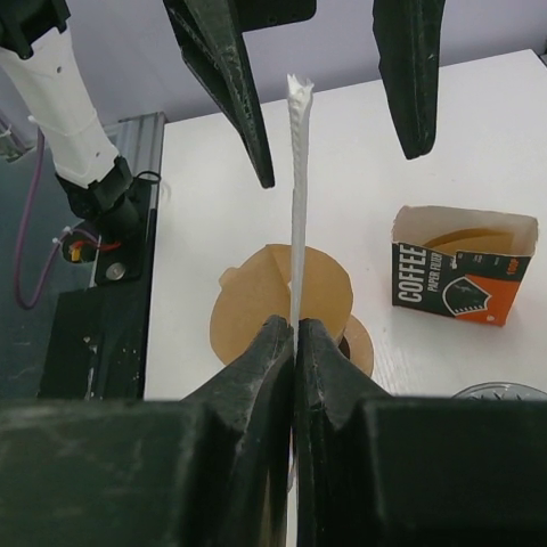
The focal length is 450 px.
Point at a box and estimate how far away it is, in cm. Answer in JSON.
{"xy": [460, 261], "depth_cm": 44.9}
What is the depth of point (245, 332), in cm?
32.6
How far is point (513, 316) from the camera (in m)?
0.529
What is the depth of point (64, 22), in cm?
41.1
